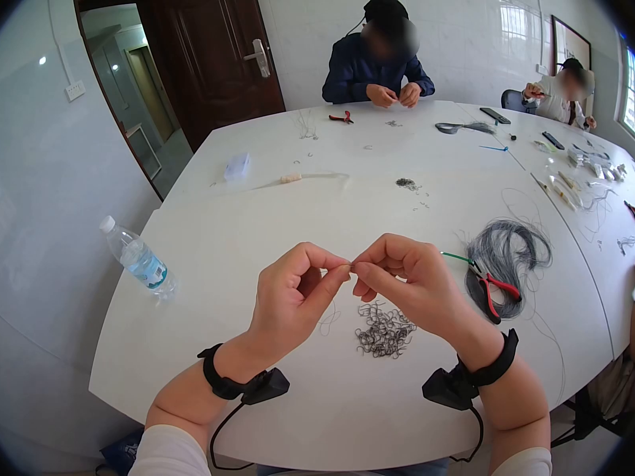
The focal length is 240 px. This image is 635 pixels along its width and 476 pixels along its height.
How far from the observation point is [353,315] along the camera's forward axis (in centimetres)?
36.4

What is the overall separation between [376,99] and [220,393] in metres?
0.959

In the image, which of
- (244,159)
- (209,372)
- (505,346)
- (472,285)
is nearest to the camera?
(505,346)

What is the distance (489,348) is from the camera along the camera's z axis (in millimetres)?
166

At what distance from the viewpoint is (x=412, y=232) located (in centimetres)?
44.1

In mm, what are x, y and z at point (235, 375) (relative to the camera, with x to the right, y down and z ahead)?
(-84, 144, 214)

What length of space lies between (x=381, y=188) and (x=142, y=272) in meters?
0.522

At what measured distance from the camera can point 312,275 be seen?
237 mm

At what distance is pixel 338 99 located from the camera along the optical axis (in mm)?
925

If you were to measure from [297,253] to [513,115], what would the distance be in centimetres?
128.1

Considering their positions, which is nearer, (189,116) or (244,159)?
(244,159)

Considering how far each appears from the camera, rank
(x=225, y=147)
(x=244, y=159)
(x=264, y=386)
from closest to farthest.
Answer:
(x=264, y=386), (x=244, y=159), (x=225, y=147)

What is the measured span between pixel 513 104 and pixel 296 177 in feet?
5.739

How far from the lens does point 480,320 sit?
175 mm

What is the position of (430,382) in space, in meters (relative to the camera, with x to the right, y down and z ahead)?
(0.120, 0.151, 0.202)

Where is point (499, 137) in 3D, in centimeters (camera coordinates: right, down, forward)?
(67.4, -36.8, 65.2)

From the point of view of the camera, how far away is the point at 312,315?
212 mm

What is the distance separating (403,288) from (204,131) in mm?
1846

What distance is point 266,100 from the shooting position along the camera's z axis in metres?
1.480

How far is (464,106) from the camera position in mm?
843

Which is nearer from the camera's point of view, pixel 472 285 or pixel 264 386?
pixel 264 386

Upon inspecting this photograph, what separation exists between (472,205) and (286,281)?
1.531 ft
